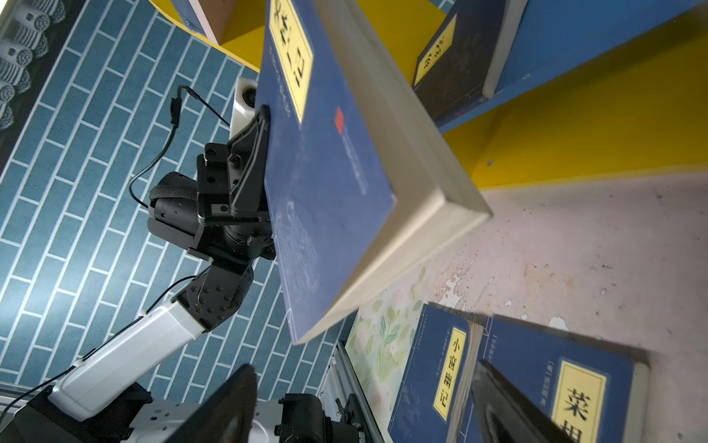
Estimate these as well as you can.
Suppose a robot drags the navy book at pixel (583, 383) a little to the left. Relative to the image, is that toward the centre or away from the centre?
toward the centre
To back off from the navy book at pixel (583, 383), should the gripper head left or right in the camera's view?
left
